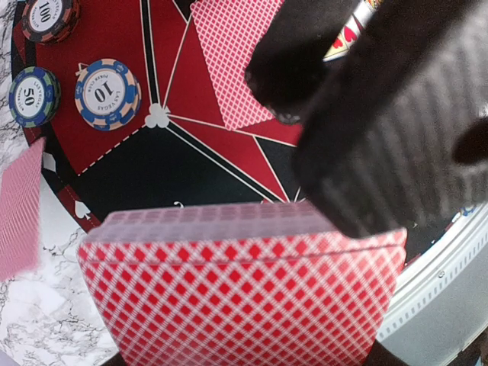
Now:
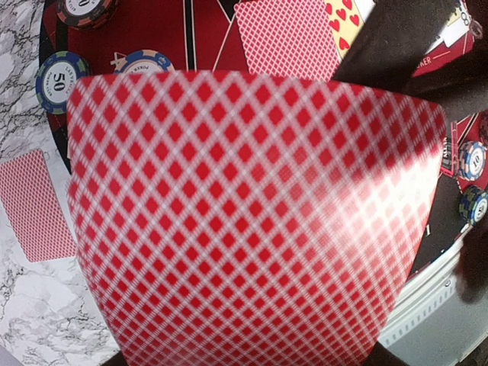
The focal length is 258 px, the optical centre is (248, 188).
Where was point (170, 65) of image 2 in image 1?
[128, 71]
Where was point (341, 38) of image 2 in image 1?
hidden
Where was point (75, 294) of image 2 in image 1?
[63, 297]
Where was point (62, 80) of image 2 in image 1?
[31, 95]
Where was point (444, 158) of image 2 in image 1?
hidden
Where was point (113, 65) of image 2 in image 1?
[78, 76]
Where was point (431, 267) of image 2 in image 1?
[422, 258]
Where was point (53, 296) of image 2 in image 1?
[44, 300]
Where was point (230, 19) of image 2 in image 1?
[187, 19]
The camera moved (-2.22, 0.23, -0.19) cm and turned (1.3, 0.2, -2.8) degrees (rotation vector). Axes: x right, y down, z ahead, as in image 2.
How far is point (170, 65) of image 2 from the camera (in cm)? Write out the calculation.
Match in image 1: (128, 71)
Lens distortion: too large to triangulate
Depth ≈ 13.0 cm
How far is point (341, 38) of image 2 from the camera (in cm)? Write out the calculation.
Match in image 1: hidden, so can't triangulate
Depth ≈ 15.1 cm
